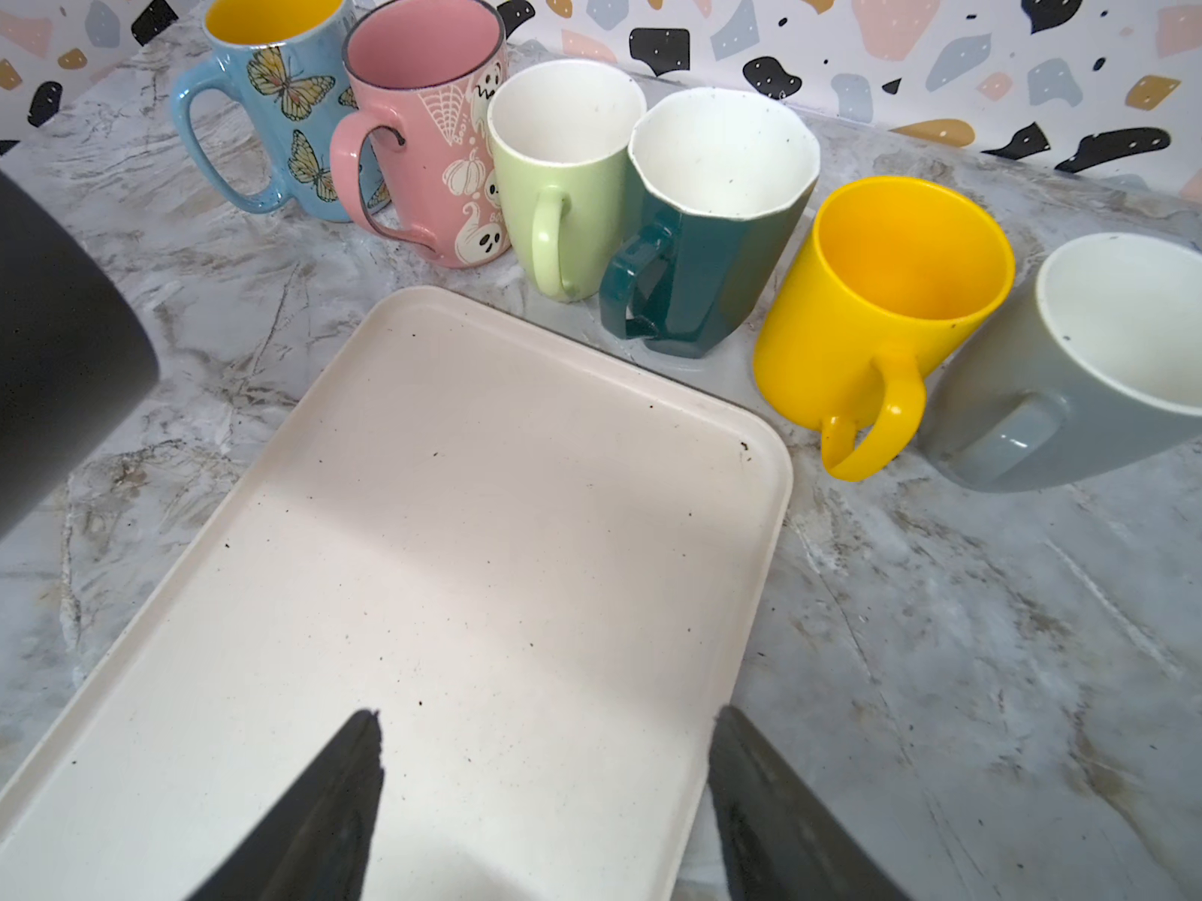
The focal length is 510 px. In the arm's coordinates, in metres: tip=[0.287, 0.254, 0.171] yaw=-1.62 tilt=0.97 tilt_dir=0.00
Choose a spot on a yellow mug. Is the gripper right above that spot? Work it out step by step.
Yellow mug: at (900, 276)
Where the gripper would land: (566, 739)
Offset right in the picture: about 0.178 m
Offset up in the picture: about 0.193 m
Picture right, in the arm's axes = (cos(yaw), sin(yaw)) = (cos(-1.62), sin(-1.62)) = (-0.049, -0.999)
Picture up, in the arm's axes = (-sin(yaw), cos(yaw)) = (0.999, -0.049)
Move = offset right * picture right + offset up * picture up = 0.178 * (-0.049, -0.999) + 0.193 * (0.999, -0.049) = (0.184, -0.187) m
Goal = tip + move = (0.287, 0.254) + (0.184, -0.187) = (0.471, 0.067) m
Distance to move = sqrt(0.184^2 + (-0.187)^2) = 0.262 m
Lined up (within 0.02 m)? 0.262 >= 0.02, so no
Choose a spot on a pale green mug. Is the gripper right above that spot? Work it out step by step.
Pale green mug: at (565, 110)
Where the gripper would land: (566, 739)
Offset right in the picture: about 0.010 m
Offset up in the picture: about 0.296 m
Picture right, in the arm's axes = (cos(yaw), sin(yaw)) = (cos(-1.62), sin(-1.62)) = (-0.049, -0.999)
Picture up, in the arm's axes = (-sin(yaw), cos(yaw)) = (0.999, -0.049)
Move = offset right * picture right + offset up * picture up = 0.010 * (-0.049, -0.999) + 0.296 * (0.999, -0.049) = (0.295, -0.024) m
Goal = tip + move = (0.287, 0.254) + (0.295, -0.024) = (0.582, 0.230) m
Distance to move = sqrt(0.295^2 + (-0.024)^2) = 0.296 m
Lined up (within 0.02 m)? 0.296 >= 0.02, so no
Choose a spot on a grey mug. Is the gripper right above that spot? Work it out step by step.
Grey mug: at (1125, 354)
Where the gripper would land: (566, 739)
Offset right in the picture: about 0.248 m
Offset up in the picture: about 0.135 m
Picture right, in the arm's axes = (cos(yaw), sin(yaw)) = (cos(-1.62), sin(-1.62)) = (-0.049, -0.999)
Picture up, in the arm's axes = (-sin(yaw), cos(yaw)) = (0.999, -0.049)
Move = offset right * picture right + offset up * picture up = 0.248 * (-0.049, -0.999) + 0.135 * (0.999, -0.049) = (0.123, -0.254) m
Goal = tip + move = (0.287, 0.254) + (0.123, -0.254) = (0.410, 0.000) m
Distance to move = sqrt(0.123^2 + (-0.254)^2) = 0.282 m
Lined up (within 0.02 m)? 0.282 >= 0.02, so no
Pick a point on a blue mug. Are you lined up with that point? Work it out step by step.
Blue mug: at (274, 67)
Where the gripper would land: (566, 739)
Offset right in the picture: about -0.154 m
Offset up in the picture: about 0.315 m
Picture right, in the arm's axes = (cos(yaw), sin(yaw)) = (cos(-1.62), sin(-1.62)) = (-0.049, -0.999)
Picture up, in the arm's axes = (-sin(yaw), cos(yaw)) = (0.999, -0.049)
Move = offset right * picture right + offset up * picture up = -0.154 * (-0.049, -0.999) + 0.315 * (0.999, -0.049) = (0.322, 0.138) m
Goal = tip + move = (0.287, 0.254) + (0.322, 0.138) = (0.609, 0.392) m
Distance to move = sqrt(0.322^2 + 0.138^2) = 0.350 m
Lined up (within 0.02 m)? 0.350 >= 0.02, so no
